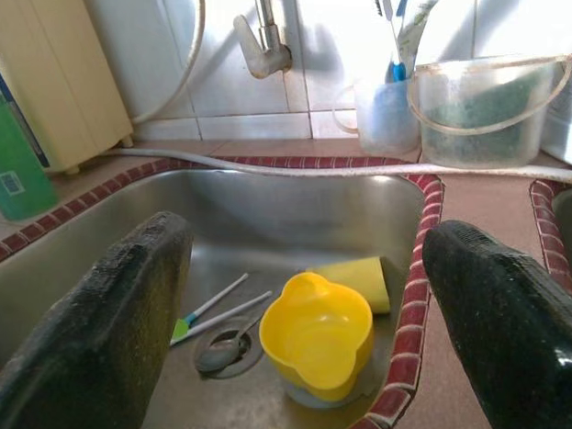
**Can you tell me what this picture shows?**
A gripper's two dark fingers reach over a metal sink holding a few yellow items and utensils, with containers and a tap against a tiled wall behind it.

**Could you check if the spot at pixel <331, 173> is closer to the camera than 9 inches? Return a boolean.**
false

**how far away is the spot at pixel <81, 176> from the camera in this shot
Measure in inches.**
I'd say 20.5 inches.

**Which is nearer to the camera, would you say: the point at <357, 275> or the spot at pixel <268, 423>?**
The spot at pixel <268, 423> is closer to the camera.

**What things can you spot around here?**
Yellow bowl-like cup, spoon, thin white-handled utensils, yellow cylindrical item, sink, tap, hose, clear bucket, green bottle

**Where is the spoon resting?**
In the sink, over the drain

